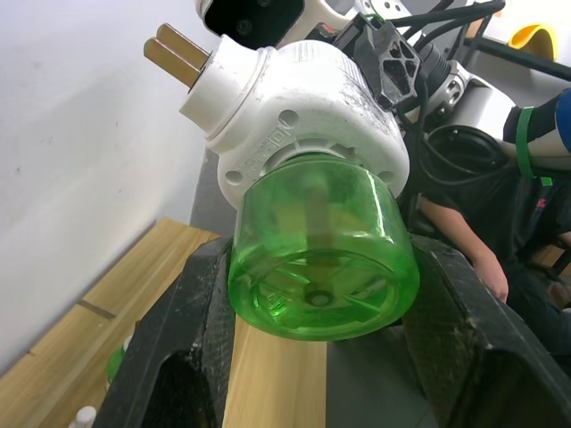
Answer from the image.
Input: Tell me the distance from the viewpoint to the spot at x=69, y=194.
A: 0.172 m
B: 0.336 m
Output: B
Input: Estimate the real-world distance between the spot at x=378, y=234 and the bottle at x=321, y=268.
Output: 0.014 m
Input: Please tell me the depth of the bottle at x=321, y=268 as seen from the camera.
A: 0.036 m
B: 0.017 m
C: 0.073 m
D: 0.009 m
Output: C
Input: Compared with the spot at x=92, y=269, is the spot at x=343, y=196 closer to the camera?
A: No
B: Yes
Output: B
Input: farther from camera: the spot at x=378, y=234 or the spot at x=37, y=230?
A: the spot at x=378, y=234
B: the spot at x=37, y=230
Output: B
